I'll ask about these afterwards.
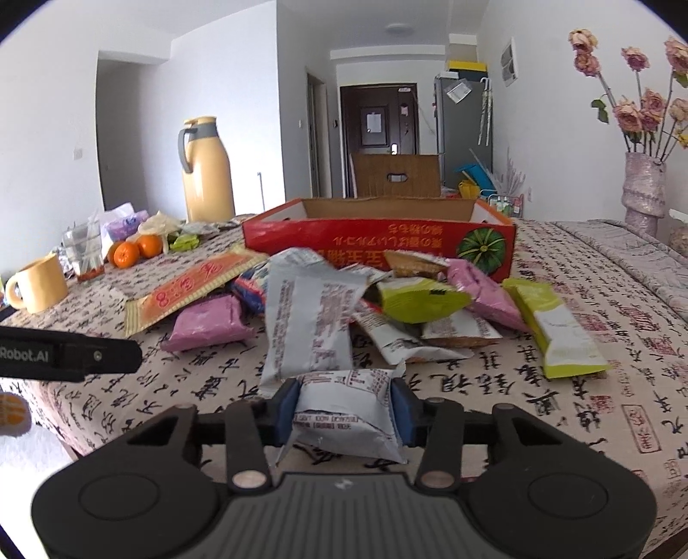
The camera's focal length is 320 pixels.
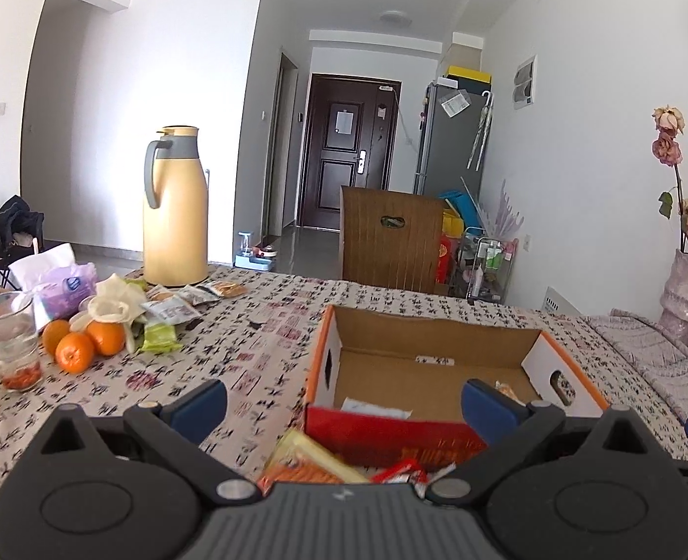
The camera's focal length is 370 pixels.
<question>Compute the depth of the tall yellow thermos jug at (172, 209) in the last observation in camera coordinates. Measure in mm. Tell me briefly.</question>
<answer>623mm or so.</answer>
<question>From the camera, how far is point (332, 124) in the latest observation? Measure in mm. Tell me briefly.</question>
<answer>Looks like 4585mm.</answer>
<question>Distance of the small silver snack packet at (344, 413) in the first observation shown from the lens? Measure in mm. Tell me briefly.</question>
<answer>About 116mm from the camera.</answer>
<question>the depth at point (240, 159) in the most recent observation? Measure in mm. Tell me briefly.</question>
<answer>Depth: 2718mm.</answer>
